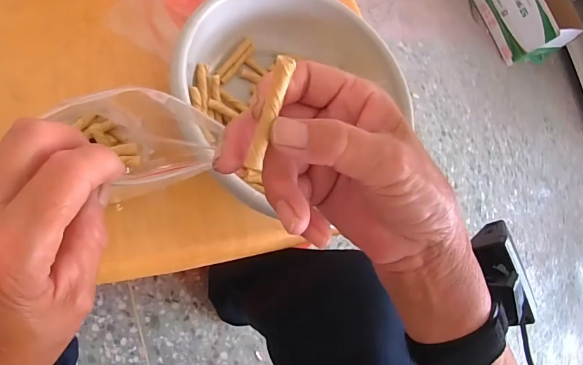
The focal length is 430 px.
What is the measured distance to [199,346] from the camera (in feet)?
2.248

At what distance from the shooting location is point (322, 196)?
8.46 inches

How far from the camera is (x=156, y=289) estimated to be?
0.676 meters

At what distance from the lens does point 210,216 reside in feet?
1.040

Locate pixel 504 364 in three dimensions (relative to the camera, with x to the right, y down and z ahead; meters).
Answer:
(0.138, 0.106, 0.226)

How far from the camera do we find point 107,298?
2.105 ft

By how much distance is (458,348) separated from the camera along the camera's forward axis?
0.219 metres

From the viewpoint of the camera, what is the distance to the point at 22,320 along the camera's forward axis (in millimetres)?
112

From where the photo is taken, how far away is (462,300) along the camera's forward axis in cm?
20.8

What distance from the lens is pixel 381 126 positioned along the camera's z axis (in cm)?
19.3

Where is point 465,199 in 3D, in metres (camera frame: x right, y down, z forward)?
(0.432, 0.036, 0.997)
